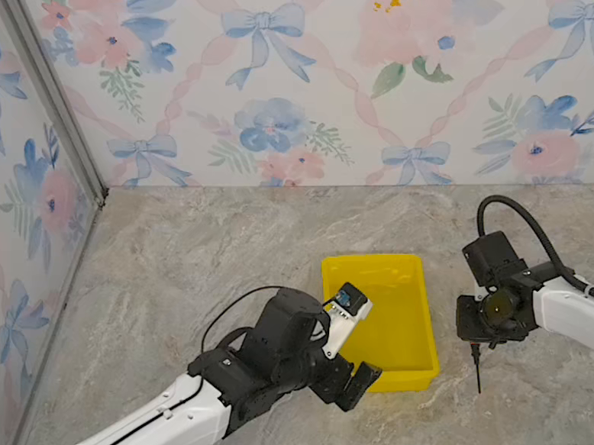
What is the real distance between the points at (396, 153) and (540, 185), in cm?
33.0
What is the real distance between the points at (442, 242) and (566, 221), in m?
0.266
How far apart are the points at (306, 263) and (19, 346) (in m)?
0.520
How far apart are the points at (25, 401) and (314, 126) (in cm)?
72.3
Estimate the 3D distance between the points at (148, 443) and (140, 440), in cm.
0.8
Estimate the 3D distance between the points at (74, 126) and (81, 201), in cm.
17.8
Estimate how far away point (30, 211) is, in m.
1.012
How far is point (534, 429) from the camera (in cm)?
90.4
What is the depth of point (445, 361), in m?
0.974
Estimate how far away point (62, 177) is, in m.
1.141
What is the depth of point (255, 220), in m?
1.175
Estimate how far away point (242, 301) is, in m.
0.677
